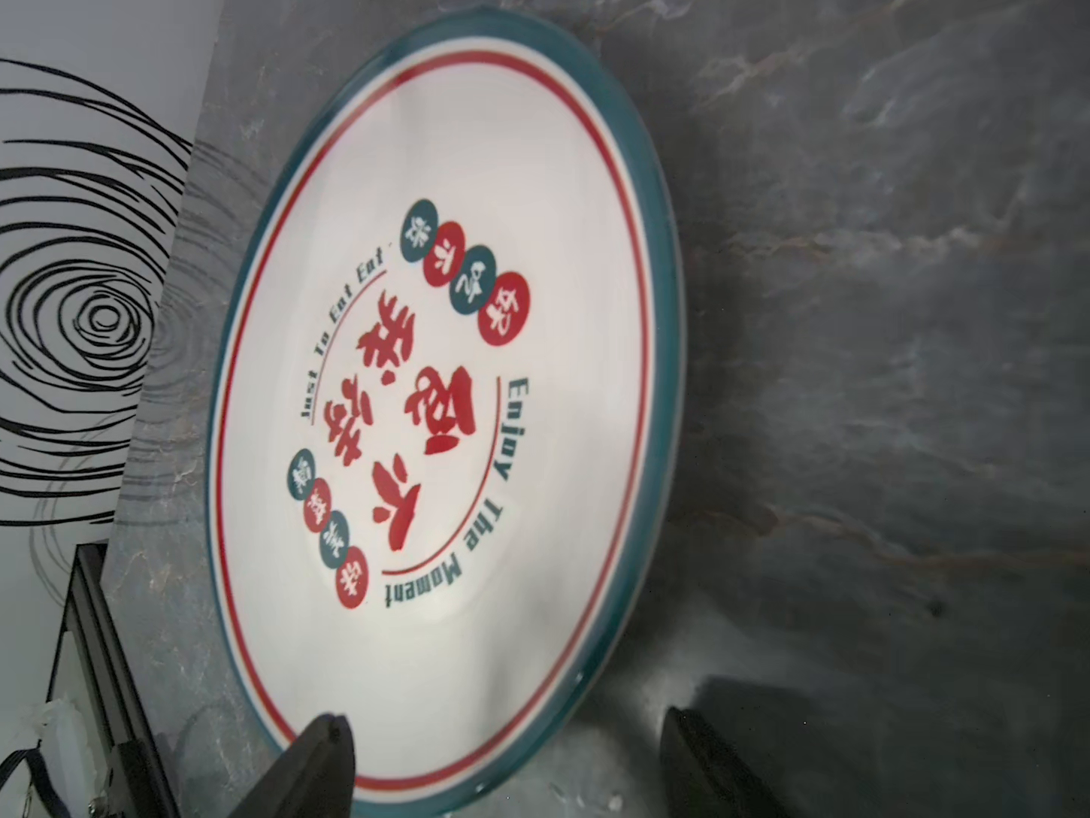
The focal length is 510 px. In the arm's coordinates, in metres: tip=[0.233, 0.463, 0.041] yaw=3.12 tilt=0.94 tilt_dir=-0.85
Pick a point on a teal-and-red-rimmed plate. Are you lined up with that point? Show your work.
Teal-and-red-rimmed plate: at (448, 408)
Spot straight below the gripper: (519, 728)
Error right in the image ≈ -0.037 m
Error up in the image ≈ 0.069 m
Image right, in the arm's axes = (cos(yaw), sin(yaw)) = (cos(3.12), sin(3.12)) = (-1.000, 0.022)
Image up, in the arm's axes = (-sin(yaw), cos(yaw)) = (-0.022, -1.000)
Move = error right × image right + error up × image up = -0.037 × (-1.000, 0.022) + 0.069 × (-0.022, -1.000) = (0.035, -0.070) m
Target = tip + move = (0.233, 0.463) + (0.035, -0.070) = (0.268, 0.393) m
Length of the move = √(0.035² + (-0.070)²) = 0.078 m
Lined up (within 0.02 m)? 0.078 ≥ 0.02, so no
